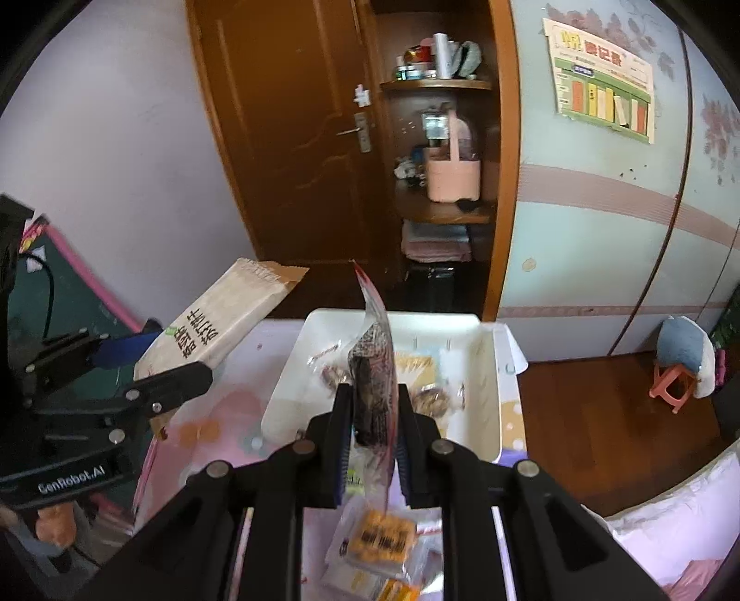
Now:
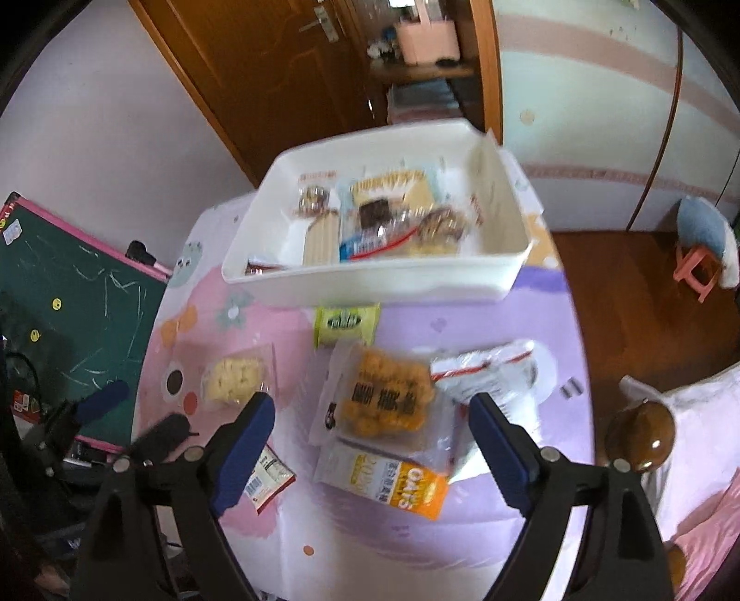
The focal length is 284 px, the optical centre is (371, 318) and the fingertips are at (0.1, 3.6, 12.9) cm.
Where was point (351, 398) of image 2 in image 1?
[360, 539]
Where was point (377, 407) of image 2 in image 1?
[377, 546]
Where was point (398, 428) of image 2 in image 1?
[390, 560]
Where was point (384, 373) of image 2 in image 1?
[383, 525]
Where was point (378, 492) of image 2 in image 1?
[370, 594]
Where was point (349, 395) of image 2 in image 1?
[358, 537]
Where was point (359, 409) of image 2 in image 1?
[364, 545]
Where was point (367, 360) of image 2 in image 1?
[373, 515]
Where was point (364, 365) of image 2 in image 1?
[370, 519]
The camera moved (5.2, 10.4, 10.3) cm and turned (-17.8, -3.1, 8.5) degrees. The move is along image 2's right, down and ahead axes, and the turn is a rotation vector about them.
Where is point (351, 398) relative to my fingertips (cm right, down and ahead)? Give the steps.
In image 1: (360, 539)
Lens distortion: too large to triangulate
Depth ≈ 22.6 cm
Right of the camera ≈ -1.6 cm
Down from the camera ≈ 6.6 cm
Offset = (right, down, depth) - fingertips = (-1.6, 6.6, 22.6) - (0.1, 3.6, 12.9) = (-1.7, 3.0, 9.7) cm
Between the fingers? no
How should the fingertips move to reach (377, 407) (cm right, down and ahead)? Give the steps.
In image 1: (377, 546)
Lens distortion: too large to triangulate
Depth ≈ 22.0 cm
Right of the camera ≈ 0.5 cm
Down from the camera ≈ 7.2 cm
Offset = (right, down, depth) - fingertips = (0.5, 7.2, 22.0) - (0.1, 3.6, 12.9) = (0.4, 3.6, 9.1) cm
Between the fingers? no
